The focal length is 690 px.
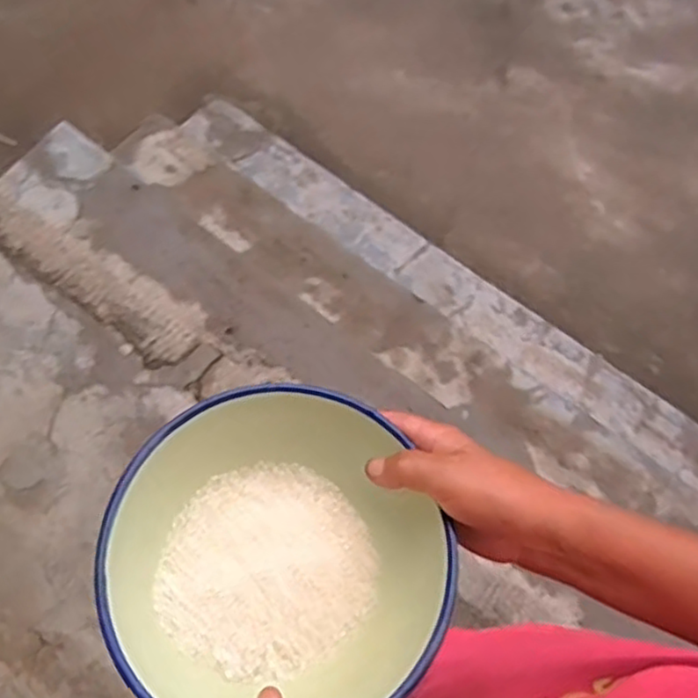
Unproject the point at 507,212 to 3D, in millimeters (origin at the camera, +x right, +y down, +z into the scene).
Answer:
(513, -442, 2265)

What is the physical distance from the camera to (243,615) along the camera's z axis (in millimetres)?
400

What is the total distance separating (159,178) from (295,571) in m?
1.740

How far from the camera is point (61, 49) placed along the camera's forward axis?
7.593ft

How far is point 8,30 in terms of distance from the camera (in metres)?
2.309

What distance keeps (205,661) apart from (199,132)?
2006mm

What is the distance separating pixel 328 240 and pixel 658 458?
1.113 metres

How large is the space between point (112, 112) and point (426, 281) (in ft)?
3.967

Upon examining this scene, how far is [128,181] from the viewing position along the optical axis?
1675 millimetres

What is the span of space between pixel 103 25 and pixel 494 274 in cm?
160.4

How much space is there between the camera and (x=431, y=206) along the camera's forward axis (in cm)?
230.7

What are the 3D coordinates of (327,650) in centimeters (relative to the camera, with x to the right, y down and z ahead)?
(-1.3, 17.8, 40.5)

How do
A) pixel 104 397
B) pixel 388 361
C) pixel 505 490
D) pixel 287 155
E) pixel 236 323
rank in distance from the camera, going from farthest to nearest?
pixel 287 155, pixel 388 361, pixel 236 323, pixel 104 397, pixel 505 490

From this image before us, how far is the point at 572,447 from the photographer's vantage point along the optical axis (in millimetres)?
1755

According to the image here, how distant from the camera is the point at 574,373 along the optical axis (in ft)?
6.639

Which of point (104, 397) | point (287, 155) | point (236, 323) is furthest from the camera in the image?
point (287, 155)

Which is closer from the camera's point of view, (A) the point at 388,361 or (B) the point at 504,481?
(B) the point at 504,481

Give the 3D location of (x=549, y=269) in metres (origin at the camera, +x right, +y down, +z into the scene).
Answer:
(0.637, -0.252, 2.223)

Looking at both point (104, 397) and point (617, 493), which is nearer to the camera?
point (104, 397)

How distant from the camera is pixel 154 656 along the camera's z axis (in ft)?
1.189

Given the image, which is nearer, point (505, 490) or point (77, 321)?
point (505, 490)

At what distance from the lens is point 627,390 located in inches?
79.52

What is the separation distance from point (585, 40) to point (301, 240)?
145.8 cm
